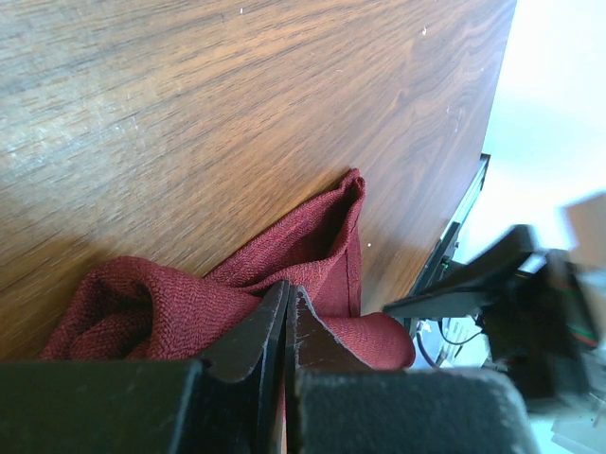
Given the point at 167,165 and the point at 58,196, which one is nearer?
the point at 58,196

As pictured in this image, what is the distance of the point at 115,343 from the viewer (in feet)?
0.30

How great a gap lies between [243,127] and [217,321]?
0.201 ft

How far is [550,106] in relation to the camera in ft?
1.90

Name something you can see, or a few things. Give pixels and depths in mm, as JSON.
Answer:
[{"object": "napkin", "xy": [312, 236], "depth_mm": 178}]

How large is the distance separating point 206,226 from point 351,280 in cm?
13.1

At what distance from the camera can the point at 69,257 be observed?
0.274 feet

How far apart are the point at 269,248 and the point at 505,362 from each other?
0.614ft

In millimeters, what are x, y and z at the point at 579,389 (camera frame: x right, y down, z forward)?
(130, 77, 175)

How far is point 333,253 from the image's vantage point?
0.605 feet

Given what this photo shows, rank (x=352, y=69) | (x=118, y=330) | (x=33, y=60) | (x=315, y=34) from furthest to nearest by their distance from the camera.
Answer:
(x=352, y=69) → (x=315, y=34) → (x=118, y=330) → (x=33, y=60)

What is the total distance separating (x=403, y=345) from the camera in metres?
0.25

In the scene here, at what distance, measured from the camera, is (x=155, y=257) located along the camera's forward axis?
0.343ft

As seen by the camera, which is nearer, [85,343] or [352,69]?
[85,343]

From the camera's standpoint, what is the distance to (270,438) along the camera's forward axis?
71mm

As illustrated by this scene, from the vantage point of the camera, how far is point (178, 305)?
96mm

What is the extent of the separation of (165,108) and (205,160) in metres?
0.02

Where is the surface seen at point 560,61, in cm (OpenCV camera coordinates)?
(37.1, -25.0, 54.0)
